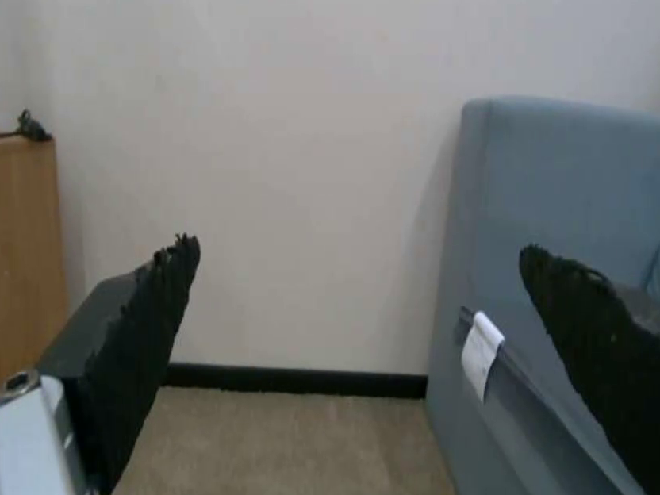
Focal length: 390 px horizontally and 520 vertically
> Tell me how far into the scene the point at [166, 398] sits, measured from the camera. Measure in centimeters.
The point at [166, 398] sits about 90.0 centimetres away.
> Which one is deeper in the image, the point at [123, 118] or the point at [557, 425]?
My answer is the point at [123, 118].
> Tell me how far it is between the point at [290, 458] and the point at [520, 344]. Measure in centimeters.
That's roughly 48.0 centimetres.
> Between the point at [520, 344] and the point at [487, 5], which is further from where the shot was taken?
The point at [487, 5] is deeper.
